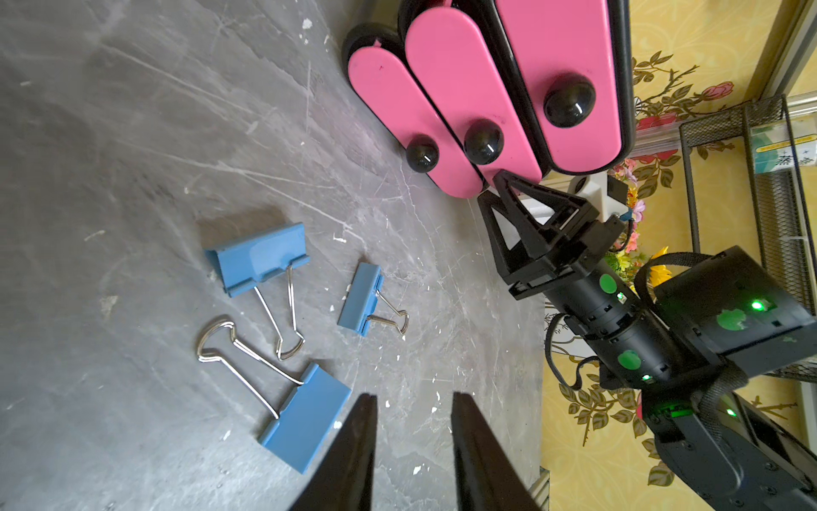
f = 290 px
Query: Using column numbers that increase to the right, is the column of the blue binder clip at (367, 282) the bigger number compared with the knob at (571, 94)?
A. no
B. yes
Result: A.
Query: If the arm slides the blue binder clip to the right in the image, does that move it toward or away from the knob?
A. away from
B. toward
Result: B.
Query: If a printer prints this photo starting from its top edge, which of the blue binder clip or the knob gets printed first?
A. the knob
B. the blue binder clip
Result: A.
